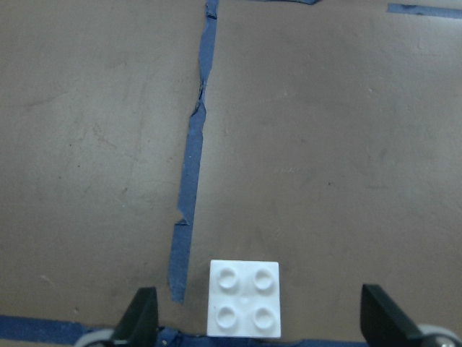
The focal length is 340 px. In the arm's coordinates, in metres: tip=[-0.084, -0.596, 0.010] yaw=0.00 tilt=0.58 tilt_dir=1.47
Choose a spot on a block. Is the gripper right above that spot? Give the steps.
Block: pixel (244, 307)
Where the gripper would land: (257, 294)
Gap right in the picture ≈ -0.008 m
Gap up in the picture ≈ -0.007 m
Picture right, in the arm's axes = (cos(yaw), sin(yaw)) = (cos(0.00), sin(0.00)) = (1.000, 0.000)
Picture up, in the arm's axes = (-sin(yaw), cos(yaw)) = (0.000, 1.000)
Move = gap right * picture right + gap up * picture up = -0.008 * (1.000, 0.000) + (-0.007) * (0.000, 1.000) = (-0.008, -0.007) m
Target = tip + move = (-0.084, -0.596) + (-0.008, -0.007) = (-0.092, -0.603) m
Distance to move = sqrt((-0.008)^2 + (-0.007)^2) = 0.011 m
Lined up (within 0.02 m)? 0.011 < 0.02, so yes
